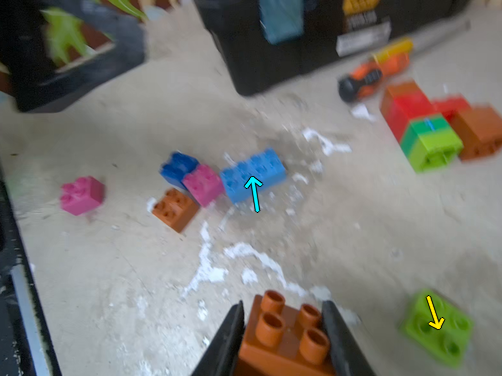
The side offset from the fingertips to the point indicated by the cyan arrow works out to 0.029 metres left.
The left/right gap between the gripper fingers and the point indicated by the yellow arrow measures 0.103 metres right.
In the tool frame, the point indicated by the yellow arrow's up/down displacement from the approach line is 0.049 metres down.
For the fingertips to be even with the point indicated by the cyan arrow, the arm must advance 0.144 metres.
